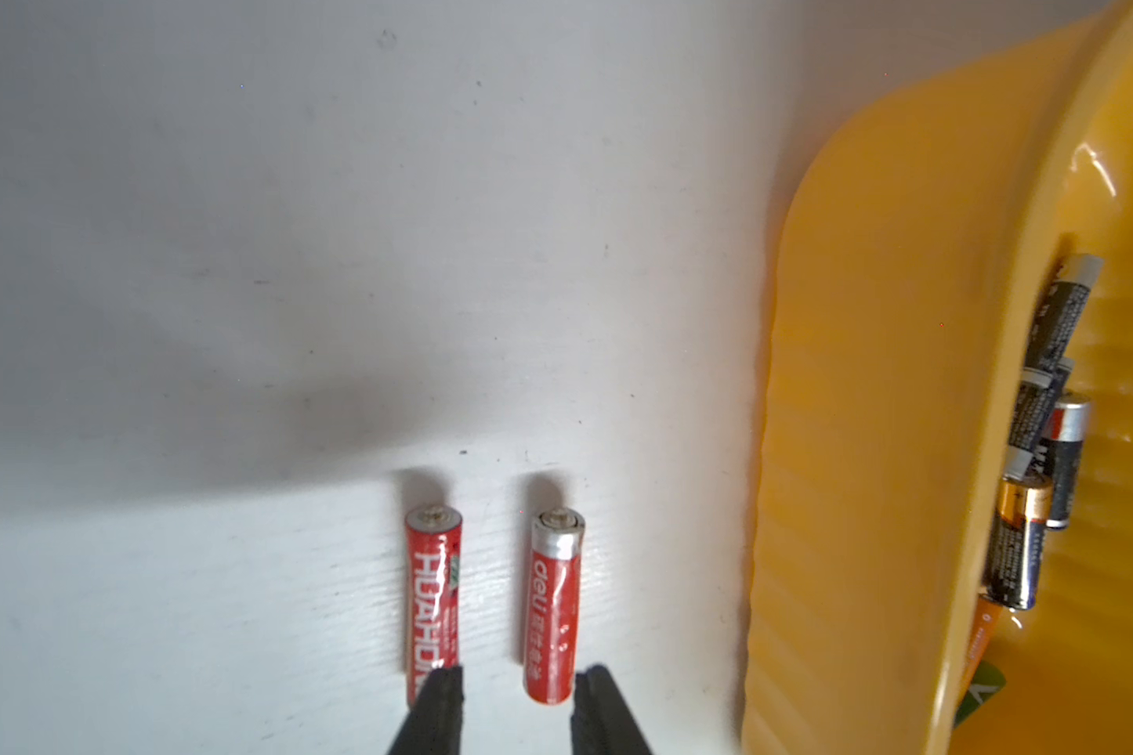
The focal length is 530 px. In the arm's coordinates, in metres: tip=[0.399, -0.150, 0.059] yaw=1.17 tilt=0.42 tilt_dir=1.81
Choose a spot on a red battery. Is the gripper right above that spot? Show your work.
Red battery: pixel (558, 527)
Spot straight below the gripper: (465, 564)
Gap right in the image ≈ 0.020 m
Gap up in the image ≈ 0.011 m
Image right, in the arm's axes = (cos(yaw), sin(yaw)) = (cos(1.17), sin(1.17)) = (0.390, 0.921)
Image up, in the arm's axes = (-sin(yaw), cos(yaw)) = (-0.921, 0.390)
Move = gap right × image right + gap up × image up = 0.020 × (0.390, 0.921) + 0.011 × (-0.921, 0.390) = (-0.002, 0.023) m
Target = tip + move = (0.399, -0.150) + (-0.002, 0.023) = (0.397, -0.127) m
Length of the move = √((-0.002)² + 0.023²) = 0.023 m
Lined up (within 0.02 m)? 0.023 ≥ 0.02, so no
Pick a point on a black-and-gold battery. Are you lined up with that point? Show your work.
Black-and-gold battery: pixel (1023, 507)
Spot straight below the gripper: (465, 564)
Gap right in the image ≈ 0.197 m
Gap up in the image ≈ -0.010 m (as if seen from straight overhead; perspective puts the point's pixel above the landing spot)
Image right, in the arm's axes = (cos(yaw), sin(yaw)) = (cos(1.17), sin(1.17)) = (0.390, 0.921)
Image up, in the arm's axes = (-sin(yaw), cos(yaw)) = (-0.921, 0.390)
Move = gap right × image right + gap up × image up = 0.197 × (0.390, 0.921) + (-0.010) × (-0.921, 0.390) = (0.086, 0.178) m
Target = tip + move = (0.399, -0.150) + (0.086, 0.178) = (0.485, 0.028) m
Length of the move = √(0.086² + 0.178²) = 0.198 m
Lined up (within 0.02 m)? 0.198 ≥ 0.02, so no
